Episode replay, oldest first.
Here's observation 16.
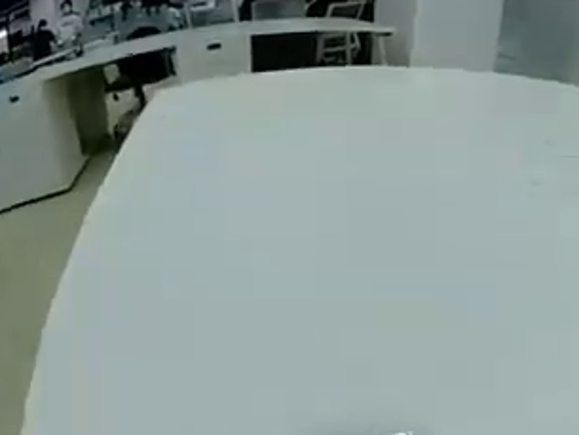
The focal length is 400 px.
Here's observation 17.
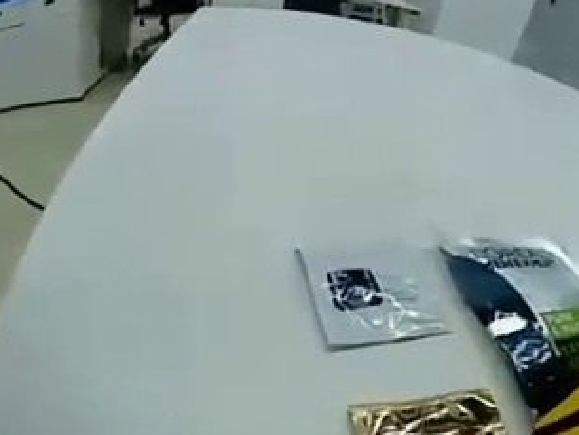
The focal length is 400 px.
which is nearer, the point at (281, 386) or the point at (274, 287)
The point at (281, 386).
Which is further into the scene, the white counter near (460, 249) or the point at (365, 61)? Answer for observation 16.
The point at (365, 61).
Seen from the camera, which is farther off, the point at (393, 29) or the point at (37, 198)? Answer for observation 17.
The point at (37, 198).
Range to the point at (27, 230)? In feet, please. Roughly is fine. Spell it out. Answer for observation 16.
Six feet.
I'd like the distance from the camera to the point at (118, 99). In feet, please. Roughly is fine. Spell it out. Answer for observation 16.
Ten feet.
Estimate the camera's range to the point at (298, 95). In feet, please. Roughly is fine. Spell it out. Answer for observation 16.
Two feet.
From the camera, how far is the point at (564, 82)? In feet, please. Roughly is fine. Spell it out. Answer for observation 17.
Eight feet.
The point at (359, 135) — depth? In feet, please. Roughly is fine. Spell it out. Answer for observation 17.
One foot.
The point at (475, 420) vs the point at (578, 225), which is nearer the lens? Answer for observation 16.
The point at (475, 420).
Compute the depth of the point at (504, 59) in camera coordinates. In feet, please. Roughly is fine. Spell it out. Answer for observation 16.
Nine feet.
